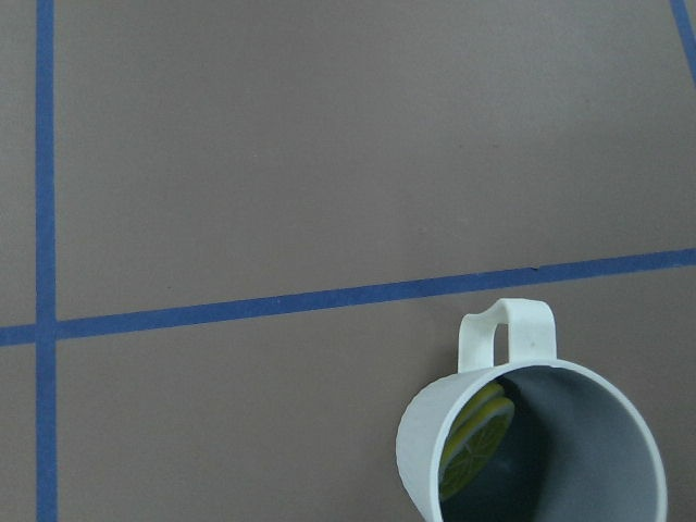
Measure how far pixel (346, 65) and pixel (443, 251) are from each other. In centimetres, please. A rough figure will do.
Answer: I get 13 centimetres.
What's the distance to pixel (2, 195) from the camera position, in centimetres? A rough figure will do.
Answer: I'd say 28 centimetres.
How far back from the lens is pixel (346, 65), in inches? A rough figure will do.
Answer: Depth: 12 inches.
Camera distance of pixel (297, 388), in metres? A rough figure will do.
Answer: It's roughly 0.27 metres from the lens.
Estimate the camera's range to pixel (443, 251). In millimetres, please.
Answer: The depth is 287 millimetres.
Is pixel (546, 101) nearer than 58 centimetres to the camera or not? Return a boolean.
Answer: true
